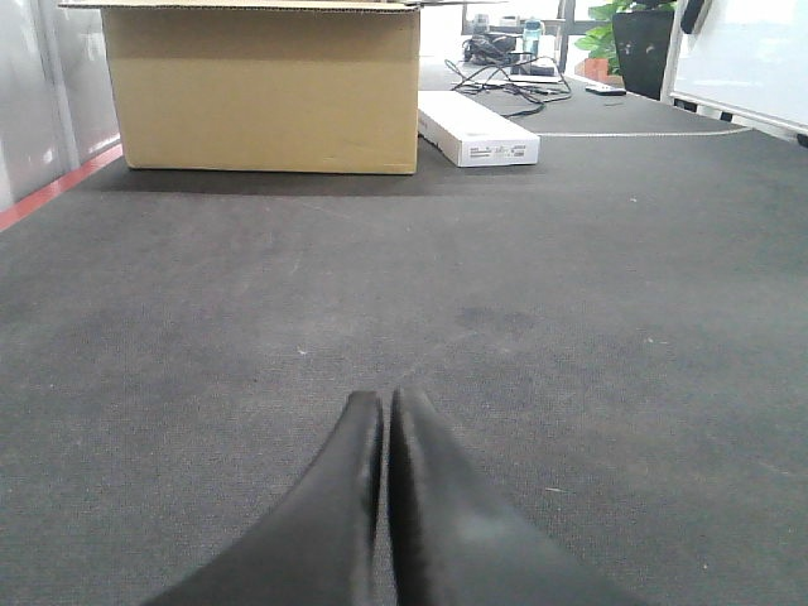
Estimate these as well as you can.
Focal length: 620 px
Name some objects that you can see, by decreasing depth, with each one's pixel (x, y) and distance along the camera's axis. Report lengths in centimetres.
- black cable: [537, 96], 181.8 cm
- whiteboard: [748, 58], 142.0 cm
- long white box: [465, 130], 107.9 cm
- brown cardboard box: [248, 85], 91.8 cm

